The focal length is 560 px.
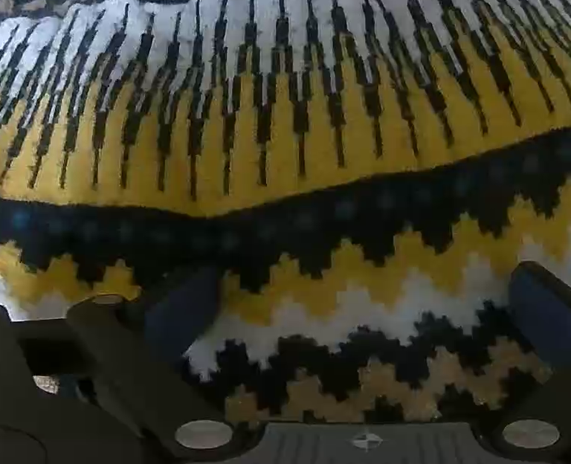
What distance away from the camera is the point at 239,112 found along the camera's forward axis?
162mm

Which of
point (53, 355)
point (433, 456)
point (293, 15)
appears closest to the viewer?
point (433, 456)

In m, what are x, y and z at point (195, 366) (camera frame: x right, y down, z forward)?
(-0.023, 0.034, 0.136)

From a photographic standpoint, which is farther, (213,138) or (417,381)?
(213,138)

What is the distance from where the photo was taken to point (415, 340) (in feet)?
0.442

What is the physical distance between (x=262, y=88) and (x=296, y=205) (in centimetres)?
4.0

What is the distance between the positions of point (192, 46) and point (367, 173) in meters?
0.074

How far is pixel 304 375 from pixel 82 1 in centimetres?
16.1

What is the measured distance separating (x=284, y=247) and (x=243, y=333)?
2.5 cm

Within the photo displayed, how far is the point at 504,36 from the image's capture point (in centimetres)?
16.3

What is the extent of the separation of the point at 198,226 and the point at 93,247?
31 millimetres

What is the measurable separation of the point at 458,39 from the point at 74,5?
14.5 centimetres

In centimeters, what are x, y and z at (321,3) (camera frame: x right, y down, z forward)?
(1.1, -7.7, 17.7)

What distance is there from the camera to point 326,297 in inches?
5.57

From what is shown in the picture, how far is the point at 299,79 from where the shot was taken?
6.46 inches

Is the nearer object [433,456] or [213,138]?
[433,456]

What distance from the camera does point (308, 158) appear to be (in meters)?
0.154

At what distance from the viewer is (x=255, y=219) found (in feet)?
0.493

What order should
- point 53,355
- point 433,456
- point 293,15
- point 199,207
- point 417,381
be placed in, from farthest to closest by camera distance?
point 293,15 → point 199,207 → point 417,381 → point 53,355 → point 433,456

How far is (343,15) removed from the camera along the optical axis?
0.567ft

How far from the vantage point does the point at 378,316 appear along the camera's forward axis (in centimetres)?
13.8

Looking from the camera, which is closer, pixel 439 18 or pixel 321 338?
pixel 321 338

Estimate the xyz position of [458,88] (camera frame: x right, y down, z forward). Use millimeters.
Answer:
(52, -43, 157)
